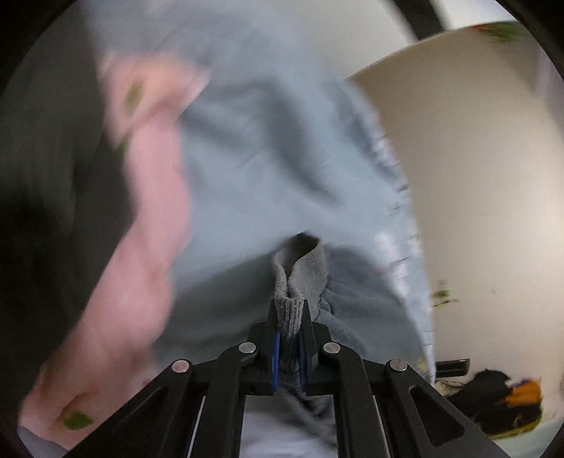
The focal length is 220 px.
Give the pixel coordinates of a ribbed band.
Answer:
(300,268)

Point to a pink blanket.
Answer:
[148,226]

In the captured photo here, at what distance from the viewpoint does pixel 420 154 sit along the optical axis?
5.216ft

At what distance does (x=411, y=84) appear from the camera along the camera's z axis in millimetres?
1502

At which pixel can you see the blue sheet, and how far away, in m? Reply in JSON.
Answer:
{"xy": [268, 148], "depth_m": 0.295}

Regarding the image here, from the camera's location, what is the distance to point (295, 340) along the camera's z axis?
0.303ft

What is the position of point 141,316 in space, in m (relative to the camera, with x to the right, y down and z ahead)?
(-0.091, 0.044, 0.113)

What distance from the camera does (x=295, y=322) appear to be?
9.4 cm

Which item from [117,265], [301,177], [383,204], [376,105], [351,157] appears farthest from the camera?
[376,105]

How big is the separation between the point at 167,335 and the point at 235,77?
0.29 metres

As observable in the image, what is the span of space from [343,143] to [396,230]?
35.3 centimetres

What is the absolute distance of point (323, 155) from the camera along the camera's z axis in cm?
31.9

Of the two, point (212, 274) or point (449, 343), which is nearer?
point (212, 274)

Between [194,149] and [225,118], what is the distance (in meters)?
0.06

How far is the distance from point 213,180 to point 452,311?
2.05m

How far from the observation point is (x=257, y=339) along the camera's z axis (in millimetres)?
84

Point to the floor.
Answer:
(490, 205)

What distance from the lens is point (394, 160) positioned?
0.85m

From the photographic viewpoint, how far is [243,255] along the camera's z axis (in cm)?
26.2

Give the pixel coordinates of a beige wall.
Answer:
(476, 176)

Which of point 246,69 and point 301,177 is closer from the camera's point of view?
point 246,69

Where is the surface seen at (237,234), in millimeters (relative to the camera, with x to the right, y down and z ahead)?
(-57, -15, 264)
